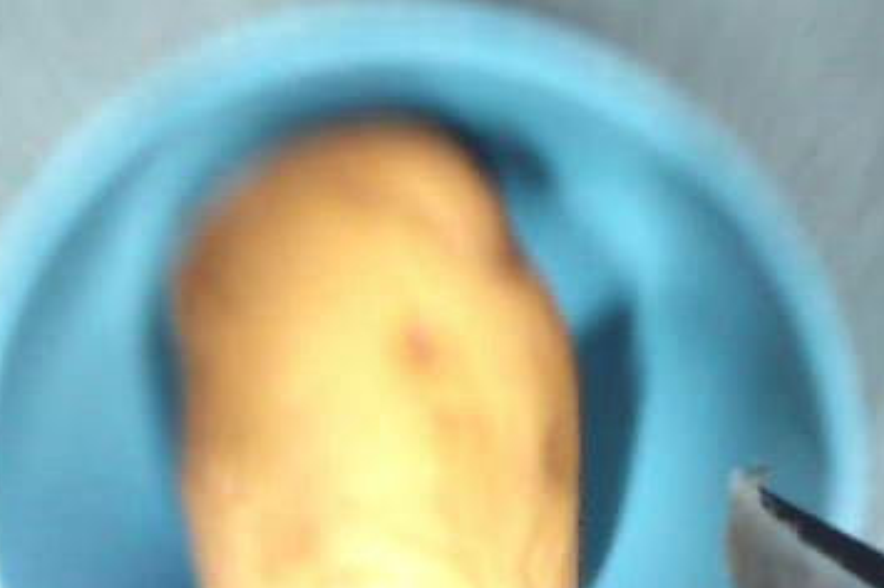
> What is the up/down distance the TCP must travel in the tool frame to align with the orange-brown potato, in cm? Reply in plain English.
Shift 0.4 centimeters up to line up.
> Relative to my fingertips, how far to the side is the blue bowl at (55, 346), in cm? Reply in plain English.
It's 4.6 centimeters left.
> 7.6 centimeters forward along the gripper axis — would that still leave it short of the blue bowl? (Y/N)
N
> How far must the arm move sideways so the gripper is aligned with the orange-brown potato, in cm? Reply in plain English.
Maybe 0.3 centimeters right.
